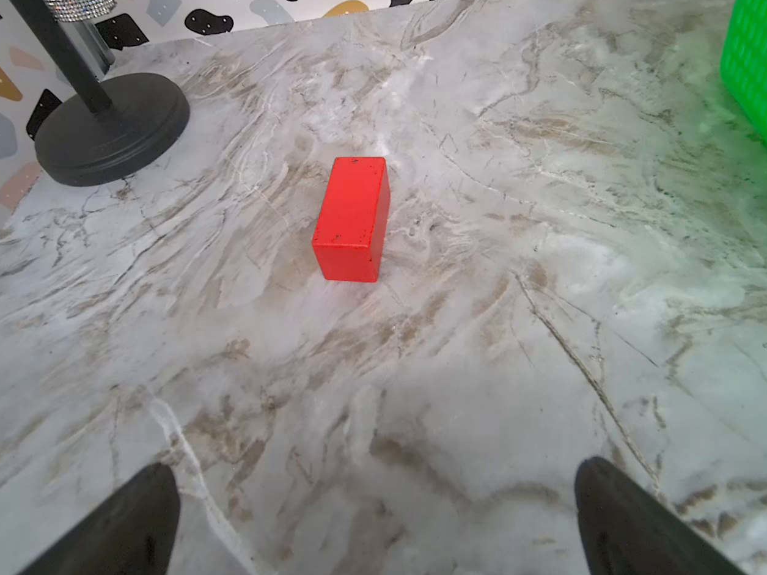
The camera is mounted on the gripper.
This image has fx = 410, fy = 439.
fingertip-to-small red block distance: 5 in
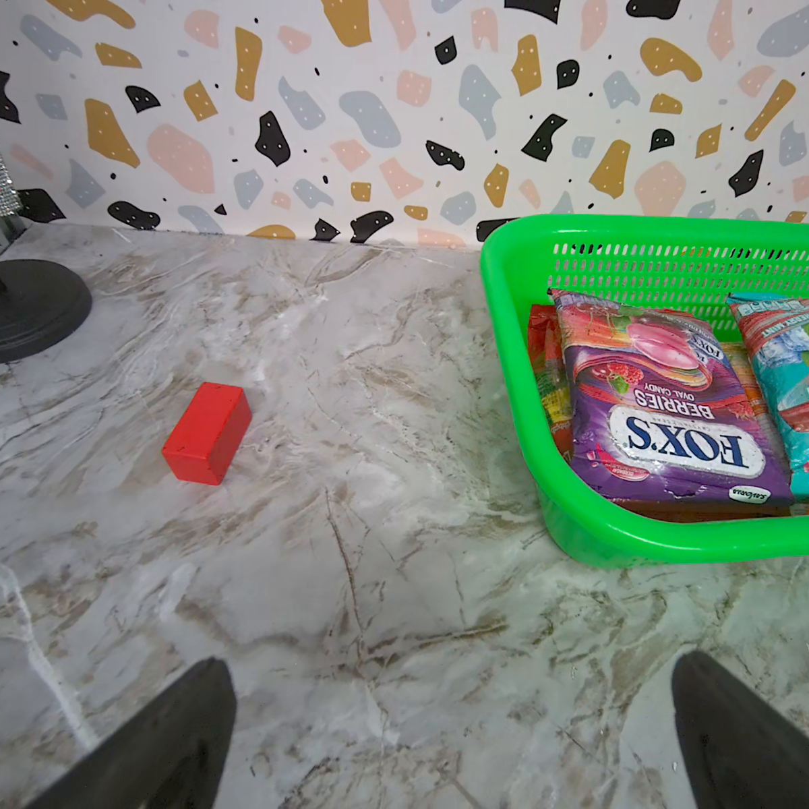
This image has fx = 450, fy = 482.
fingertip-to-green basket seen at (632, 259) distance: 14 in
